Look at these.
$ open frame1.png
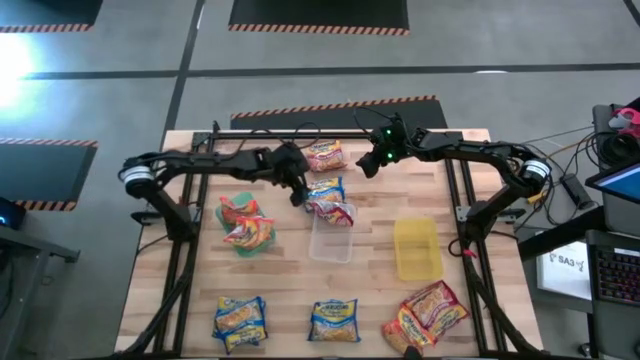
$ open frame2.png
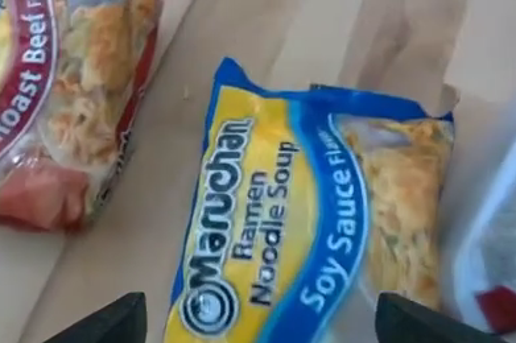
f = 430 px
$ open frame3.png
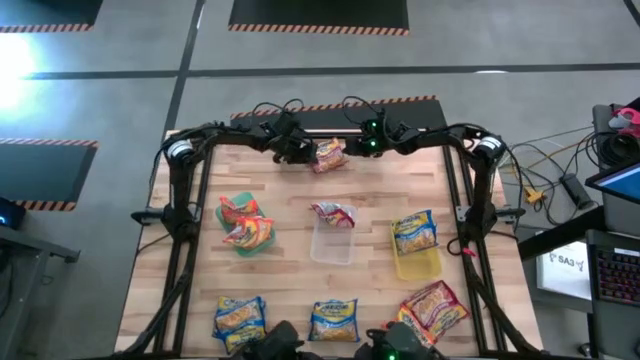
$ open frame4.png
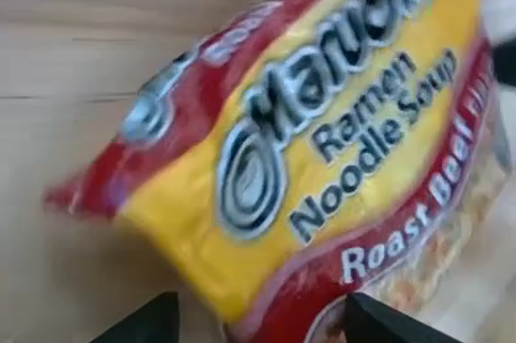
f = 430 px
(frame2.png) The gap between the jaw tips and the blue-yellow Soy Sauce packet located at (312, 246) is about 2.2 inches.
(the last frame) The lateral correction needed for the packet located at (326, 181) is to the right.
